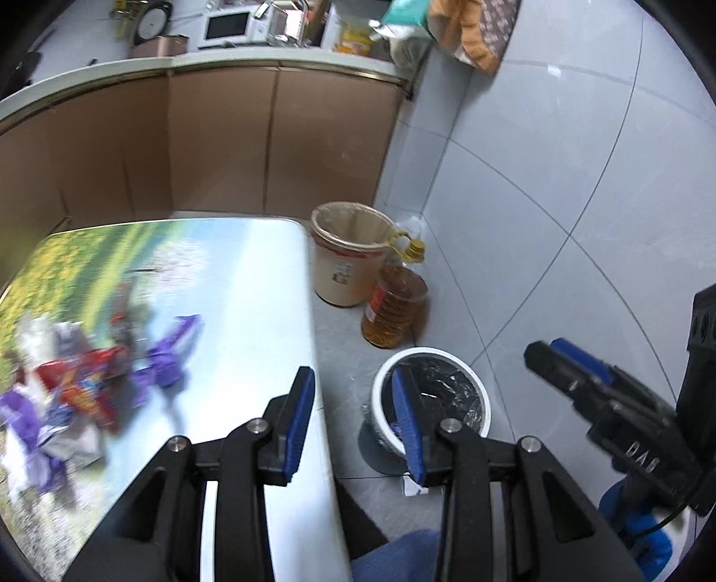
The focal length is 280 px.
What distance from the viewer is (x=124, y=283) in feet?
0.84

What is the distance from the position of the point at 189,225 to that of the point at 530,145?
2.073 feet

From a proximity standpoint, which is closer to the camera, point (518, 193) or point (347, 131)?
point (518, 193)

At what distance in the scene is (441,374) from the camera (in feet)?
1.84

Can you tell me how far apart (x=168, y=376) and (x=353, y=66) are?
997 mm

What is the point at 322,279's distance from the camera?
0.88 meters

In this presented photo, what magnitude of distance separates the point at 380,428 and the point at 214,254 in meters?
0.36

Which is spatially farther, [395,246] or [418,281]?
[418,281]

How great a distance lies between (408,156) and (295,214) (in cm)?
53.8

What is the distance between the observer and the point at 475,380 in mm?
512

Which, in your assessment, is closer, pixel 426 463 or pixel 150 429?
pixel 426 463

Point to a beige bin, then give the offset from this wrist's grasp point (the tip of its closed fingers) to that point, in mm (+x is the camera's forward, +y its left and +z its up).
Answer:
(347, 259), offset (645, 21, 152)

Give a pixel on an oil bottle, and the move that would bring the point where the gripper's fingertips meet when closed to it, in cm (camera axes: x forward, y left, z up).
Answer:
(394, 308), offset (61.3, -10.9, 1.5)

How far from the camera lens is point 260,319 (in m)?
0.27

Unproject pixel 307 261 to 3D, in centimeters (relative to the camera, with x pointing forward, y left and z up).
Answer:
(35.6, 6.1, 5.3)

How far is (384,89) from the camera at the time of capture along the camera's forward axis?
74.5 cm

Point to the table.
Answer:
(251, 313)

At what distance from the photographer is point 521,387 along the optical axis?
1.321 ft

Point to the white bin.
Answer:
(432, 403)

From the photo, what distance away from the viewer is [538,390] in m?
0.36

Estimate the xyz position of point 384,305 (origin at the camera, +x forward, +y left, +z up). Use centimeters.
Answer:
(75.0, -8.3, -1.2)
